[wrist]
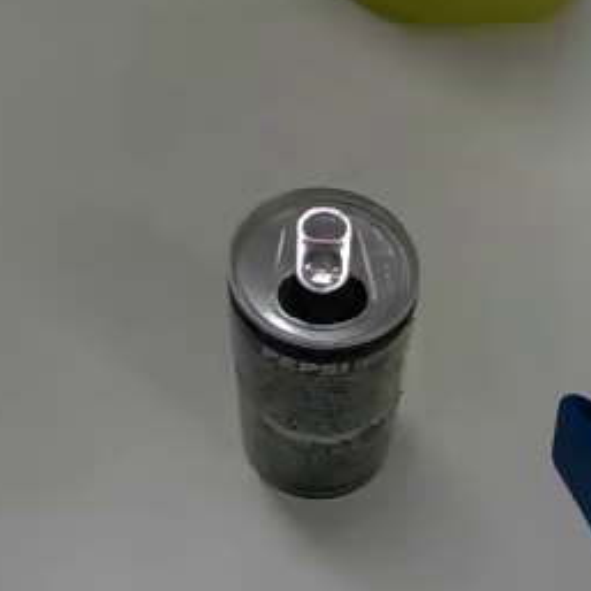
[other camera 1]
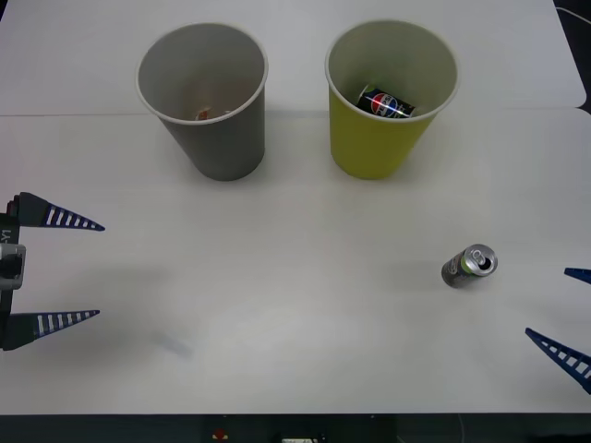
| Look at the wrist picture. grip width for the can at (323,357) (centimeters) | 5 |
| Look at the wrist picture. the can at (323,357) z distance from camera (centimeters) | 23 |
